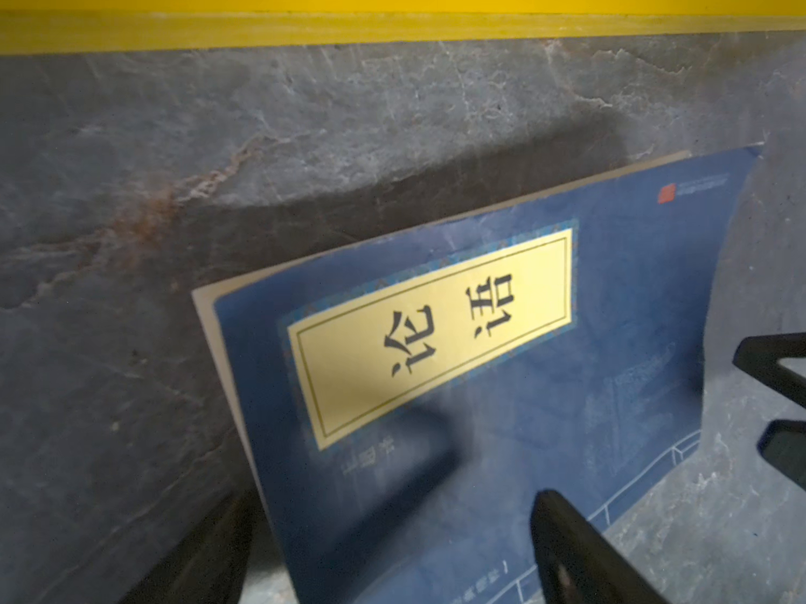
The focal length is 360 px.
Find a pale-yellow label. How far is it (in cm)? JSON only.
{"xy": [389, 344], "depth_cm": 9.0}
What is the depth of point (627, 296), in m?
0.128
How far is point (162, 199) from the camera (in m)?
0.090
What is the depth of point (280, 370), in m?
0.078
